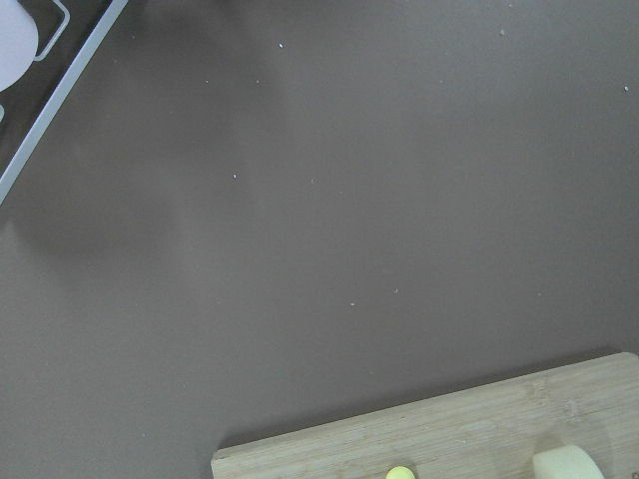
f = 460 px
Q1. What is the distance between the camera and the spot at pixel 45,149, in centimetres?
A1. 35

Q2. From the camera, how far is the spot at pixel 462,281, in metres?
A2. 0.36

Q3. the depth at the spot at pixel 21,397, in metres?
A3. 0.33

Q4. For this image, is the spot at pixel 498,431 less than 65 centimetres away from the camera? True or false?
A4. True.

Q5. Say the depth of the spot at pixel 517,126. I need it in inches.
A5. 14

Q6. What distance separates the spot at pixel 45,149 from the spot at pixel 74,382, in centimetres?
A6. 17

